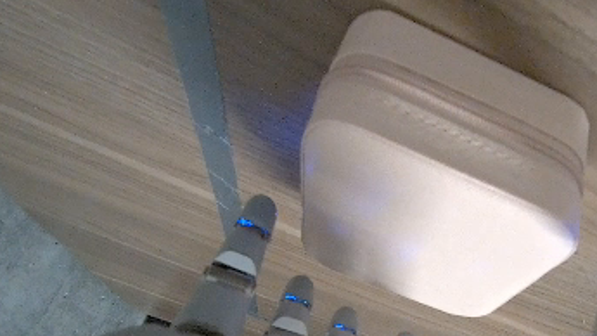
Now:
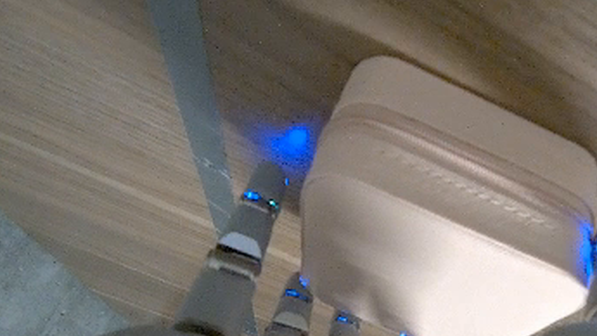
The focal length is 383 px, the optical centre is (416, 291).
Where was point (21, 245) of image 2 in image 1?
[23, 225]
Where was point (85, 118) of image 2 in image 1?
[86, 86]
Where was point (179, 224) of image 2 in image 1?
[180, 197]
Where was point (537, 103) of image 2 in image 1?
[531, 52]
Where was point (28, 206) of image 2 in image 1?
[29, 184]
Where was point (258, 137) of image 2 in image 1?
[258, 100]
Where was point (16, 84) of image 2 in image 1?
[17, 50]
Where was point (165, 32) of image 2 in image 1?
out of view
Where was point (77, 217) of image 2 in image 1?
[78, 193]
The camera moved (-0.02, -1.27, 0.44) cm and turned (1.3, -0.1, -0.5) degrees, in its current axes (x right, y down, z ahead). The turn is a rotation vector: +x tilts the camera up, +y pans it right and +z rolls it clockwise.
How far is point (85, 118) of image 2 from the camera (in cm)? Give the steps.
Match in image 1: (86, 86)
Lens distortion: small, but non-square pixels can throw off triangulation
Estimated depth ~ 18.8 cm
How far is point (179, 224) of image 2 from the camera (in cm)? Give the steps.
Match in image 1: (180, 197)
Lens distortion: small, but non-square pixels can throw off triangulation
Estimated depth ~ 26.3 cm
